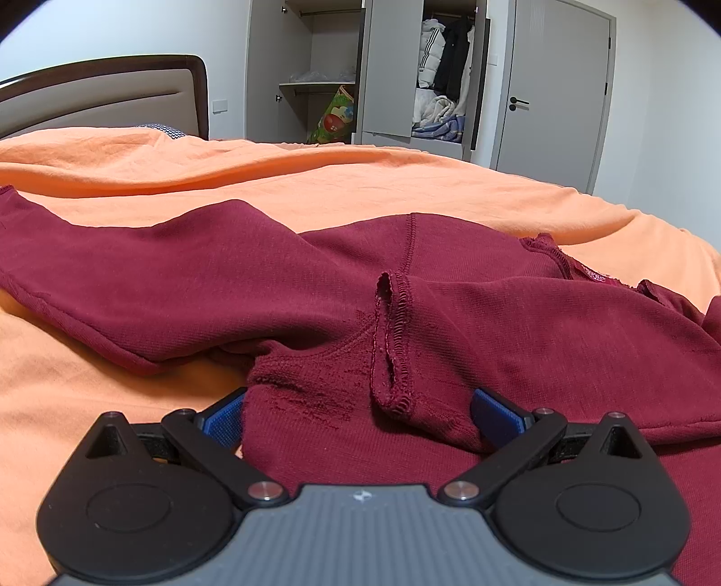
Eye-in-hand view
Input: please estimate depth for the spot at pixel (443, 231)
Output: 25.3 centimeters.
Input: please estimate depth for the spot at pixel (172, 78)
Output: 125.2 centimeters.
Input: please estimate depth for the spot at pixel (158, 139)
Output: 60.9 centimeters.
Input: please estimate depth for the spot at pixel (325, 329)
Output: 15.4 centimeters.
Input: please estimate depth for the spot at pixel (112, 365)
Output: 13.5 centimeters.
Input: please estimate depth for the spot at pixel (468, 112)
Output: 214.9 centimeters.
